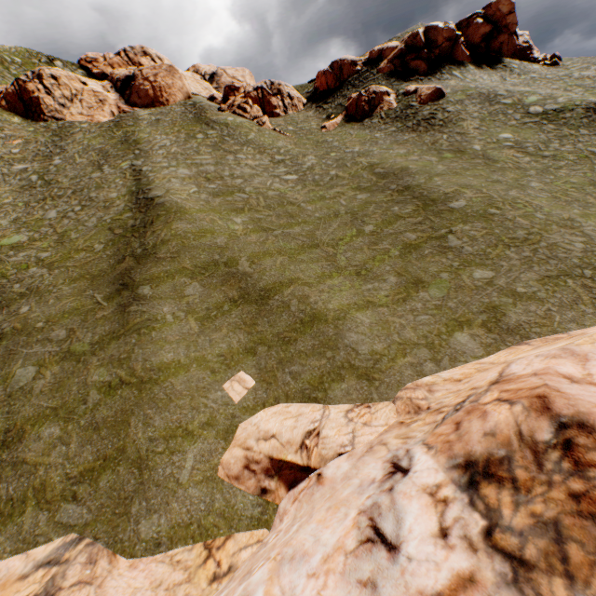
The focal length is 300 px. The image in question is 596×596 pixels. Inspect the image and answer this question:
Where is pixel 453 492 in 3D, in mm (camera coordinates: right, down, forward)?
(3165, 3963, 6082)

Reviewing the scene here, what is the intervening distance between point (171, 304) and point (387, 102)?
36850 millimetres

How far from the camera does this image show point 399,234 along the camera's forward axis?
64.4 feet

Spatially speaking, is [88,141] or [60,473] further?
[88,141]

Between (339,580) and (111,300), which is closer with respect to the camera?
(339,580)

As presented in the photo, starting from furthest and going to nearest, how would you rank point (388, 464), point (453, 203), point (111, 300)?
1. point (453, 203)
2. point (111, 300)
3. point (388, 464)

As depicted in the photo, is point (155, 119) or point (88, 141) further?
point (155, 119)

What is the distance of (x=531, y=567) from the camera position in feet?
15.5

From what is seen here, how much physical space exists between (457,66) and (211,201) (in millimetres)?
39056

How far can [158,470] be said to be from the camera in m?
10.4

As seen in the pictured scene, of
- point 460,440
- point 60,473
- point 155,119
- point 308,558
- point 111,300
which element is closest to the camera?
point 308,558

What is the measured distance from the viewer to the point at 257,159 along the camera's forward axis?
1233 inches

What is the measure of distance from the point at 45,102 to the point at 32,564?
170 ft

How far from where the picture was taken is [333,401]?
11867 millimetres

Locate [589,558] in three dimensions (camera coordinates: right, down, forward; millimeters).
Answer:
(4340, 3869, 4430)

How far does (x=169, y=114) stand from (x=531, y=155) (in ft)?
136

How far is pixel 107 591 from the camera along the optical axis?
312 inches

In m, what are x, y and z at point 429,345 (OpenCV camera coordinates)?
(5.83, 2.08, 13.19)

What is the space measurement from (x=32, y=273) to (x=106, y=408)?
1387 centimetres

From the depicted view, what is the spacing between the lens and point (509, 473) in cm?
569

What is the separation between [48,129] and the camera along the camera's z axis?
3684cm

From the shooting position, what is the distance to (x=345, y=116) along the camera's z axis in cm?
4016

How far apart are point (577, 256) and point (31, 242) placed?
3517cm
